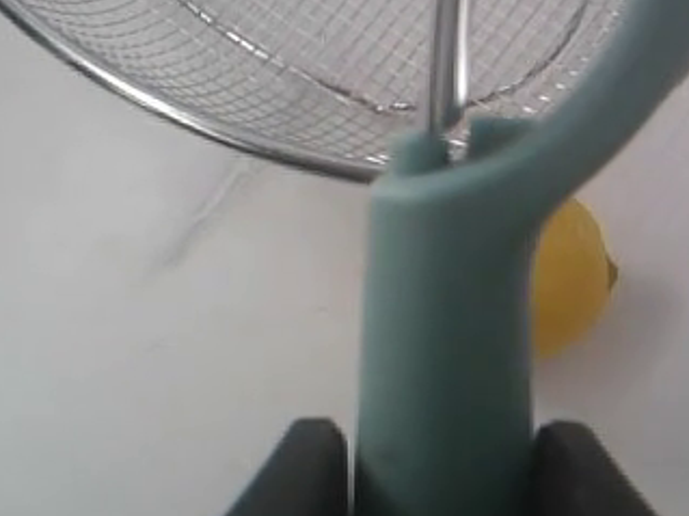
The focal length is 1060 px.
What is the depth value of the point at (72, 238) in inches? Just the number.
14.7

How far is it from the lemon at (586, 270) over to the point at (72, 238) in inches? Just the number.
7.0

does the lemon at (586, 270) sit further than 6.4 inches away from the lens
Yes

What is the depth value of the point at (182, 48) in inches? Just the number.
15.0

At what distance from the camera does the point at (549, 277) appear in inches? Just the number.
11.5

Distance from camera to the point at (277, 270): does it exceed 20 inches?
No

